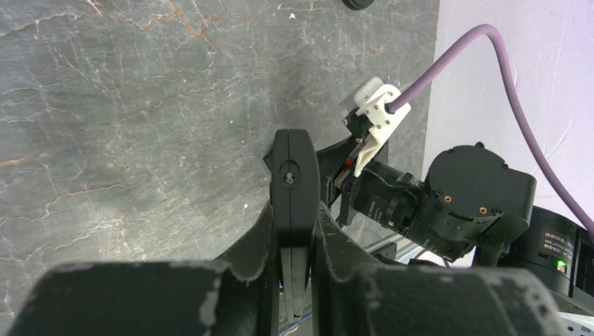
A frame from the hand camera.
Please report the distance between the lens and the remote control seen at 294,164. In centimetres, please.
8.7 centimetres
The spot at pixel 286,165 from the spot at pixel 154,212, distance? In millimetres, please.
224 millimetres
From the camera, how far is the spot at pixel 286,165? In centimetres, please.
8.7 centimetres
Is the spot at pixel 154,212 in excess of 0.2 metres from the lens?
yes
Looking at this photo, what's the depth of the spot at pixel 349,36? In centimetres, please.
45.4 centimetres
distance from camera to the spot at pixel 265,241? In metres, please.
0.095 metres
